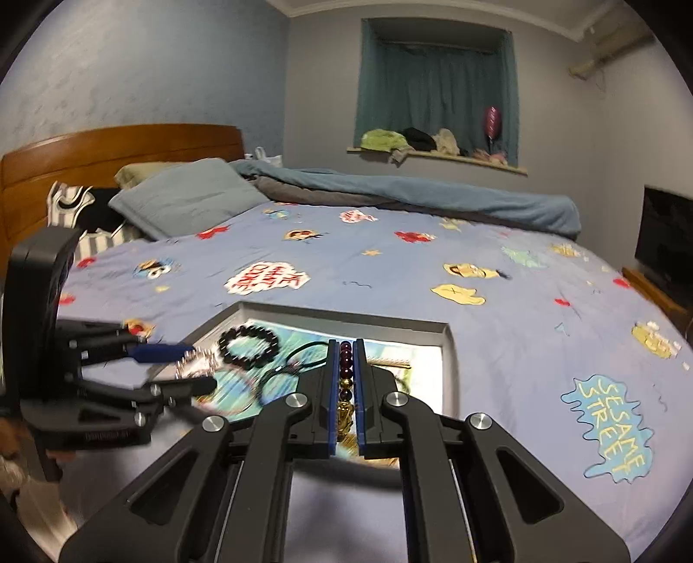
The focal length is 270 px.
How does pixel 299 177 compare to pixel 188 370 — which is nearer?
pixel 188 370

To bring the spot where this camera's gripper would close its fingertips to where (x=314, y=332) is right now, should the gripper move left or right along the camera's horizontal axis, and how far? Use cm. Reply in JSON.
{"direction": "left", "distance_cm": 3.8}

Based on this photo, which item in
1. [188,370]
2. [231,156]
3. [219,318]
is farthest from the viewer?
[231,156]

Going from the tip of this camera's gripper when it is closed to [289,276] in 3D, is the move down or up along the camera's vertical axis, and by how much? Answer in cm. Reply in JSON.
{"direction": "up", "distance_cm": 5.1}

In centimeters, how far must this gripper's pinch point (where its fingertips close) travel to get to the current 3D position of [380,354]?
18.3

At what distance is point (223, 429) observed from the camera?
0.063 metres

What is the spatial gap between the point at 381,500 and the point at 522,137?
2524mm

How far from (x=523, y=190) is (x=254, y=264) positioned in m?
2.279

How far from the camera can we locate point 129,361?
257 millimetres

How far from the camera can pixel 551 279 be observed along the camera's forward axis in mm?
484

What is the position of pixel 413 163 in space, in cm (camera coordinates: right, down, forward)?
(61.2, -103.6, 207.2)

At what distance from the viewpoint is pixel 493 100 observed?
6.362 feet

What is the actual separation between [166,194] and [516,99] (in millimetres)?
2574

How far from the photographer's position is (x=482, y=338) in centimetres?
31.8

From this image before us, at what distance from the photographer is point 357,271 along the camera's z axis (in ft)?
1.769

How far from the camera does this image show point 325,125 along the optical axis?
2.145m

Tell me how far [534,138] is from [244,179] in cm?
227.5

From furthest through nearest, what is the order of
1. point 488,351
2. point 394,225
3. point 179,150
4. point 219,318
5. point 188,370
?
point 179,150
point 394,225
point 219,318
point 488,351
point 188,370

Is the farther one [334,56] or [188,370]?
[334,56]

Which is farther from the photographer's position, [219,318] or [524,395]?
[219,318]

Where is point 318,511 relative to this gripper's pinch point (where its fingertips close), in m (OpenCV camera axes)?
(-0.018, 0.122, 0.006)

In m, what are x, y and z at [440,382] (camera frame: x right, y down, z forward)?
(0.101, 0.102, 0.250)

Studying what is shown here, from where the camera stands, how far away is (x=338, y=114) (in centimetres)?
206.6

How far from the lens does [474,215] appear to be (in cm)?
103.2

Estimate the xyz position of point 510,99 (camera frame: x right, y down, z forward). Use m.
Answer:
(1.438, -1.582, 1.534)

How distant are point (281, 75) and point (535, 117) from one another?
2352 millimetres

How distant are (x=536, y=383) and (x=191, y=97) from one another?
77.83 inches
